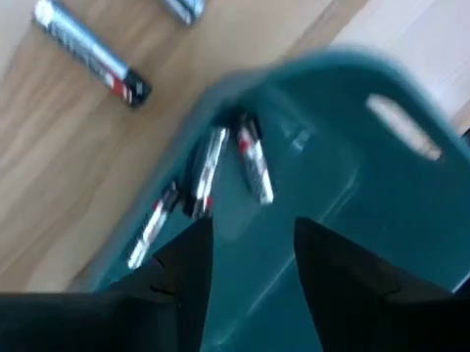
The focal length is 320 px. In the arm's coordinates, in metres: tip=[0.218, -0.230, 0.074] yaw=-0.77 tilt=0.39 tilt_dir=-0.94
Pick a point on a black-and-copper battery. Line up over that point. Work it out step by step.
Black-and-copper battery: pixel (208, 152)
Going straight down, the gripper lands at: (193, 167)
Gap right in the image ≈ 0.009 m
Gap up in the image ≈ 0.007 m
Image right, in the arm's axes = (cos(yaw), sin(yaw)) = (cos(-0.77), sin(-0.77)) = (0.718, -0.696)
Image up, in the arm's axes = (-sin(yaw), cos(yaw)) = (0.696, 0.718)
Move = gap right × image right + gap up × image up = 0.009 × (0.718, -0.696) + 0.007 × (0.696, 0.718) = (0.011, -0.001) m
Target = tip + move = (0.218, -0.230) + (0.011, -0.001) = (0.229, -0.231) m
Distance to move = √(0.011² + (-0.001)²) = 0.011 m
Lined up to begin with (within 0.02 m)? 0.011 < 0.02, so yes
